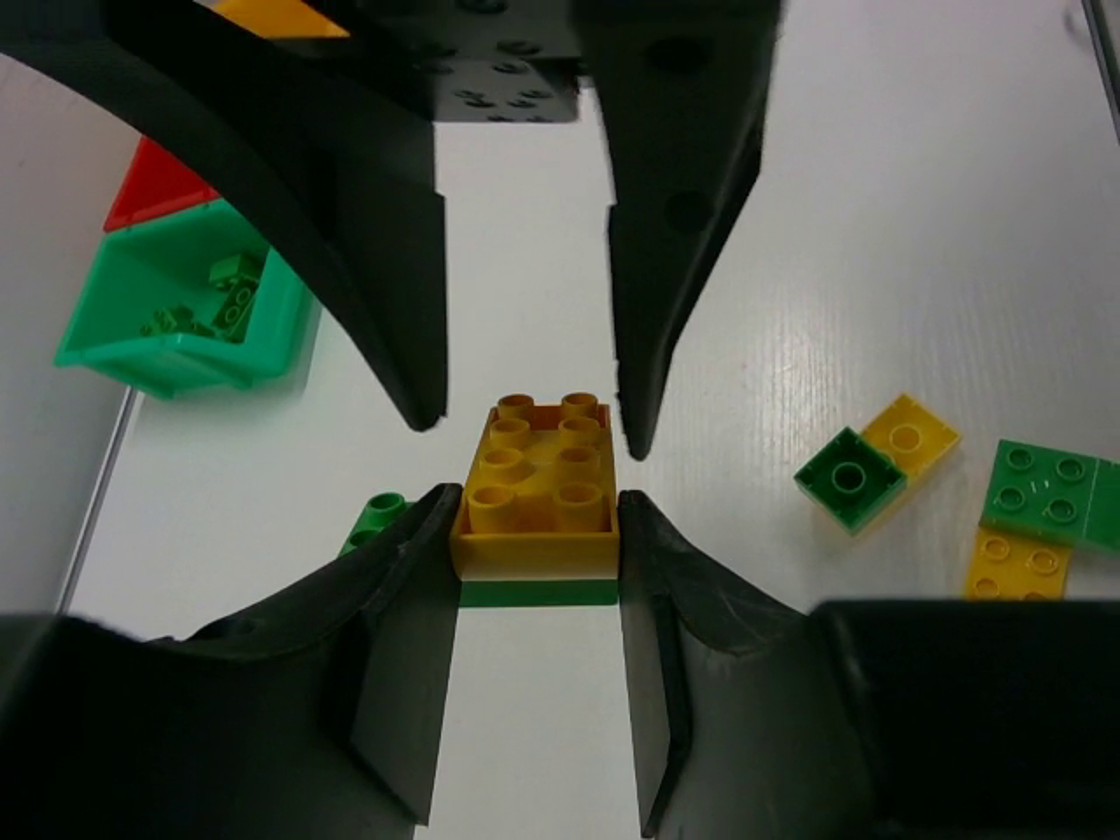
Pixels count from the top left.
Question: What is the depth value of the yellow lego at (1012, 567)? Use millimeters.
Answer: 262 millimeters

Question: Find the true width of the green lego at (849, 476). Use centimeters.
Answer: 3 centimeters

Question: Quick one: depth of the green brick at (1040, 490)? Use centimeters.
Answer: 25 centimeters

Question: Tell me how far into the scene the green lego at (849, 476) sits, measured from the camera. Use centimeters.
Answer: 28 centimeters

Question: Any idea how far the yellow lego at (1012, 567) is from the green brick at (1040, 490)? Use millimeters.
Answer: 32 millimeters

